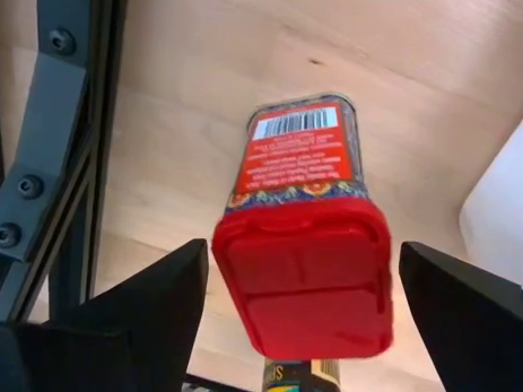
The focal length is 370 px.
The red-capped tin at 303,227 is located 3 centimeters from the end effector's fingertips.
